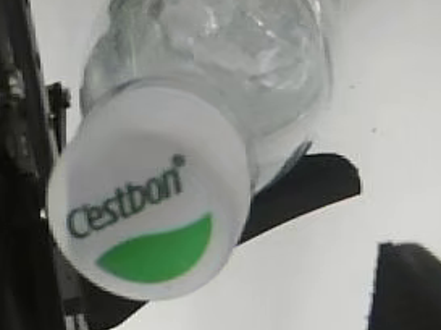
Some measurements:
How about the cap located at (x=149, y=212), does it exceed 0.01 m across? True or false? true
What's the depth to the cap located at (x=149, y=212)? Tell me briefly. About 0.121 m.
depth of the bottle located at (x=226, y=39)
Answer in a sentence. It's 0.170 m away.
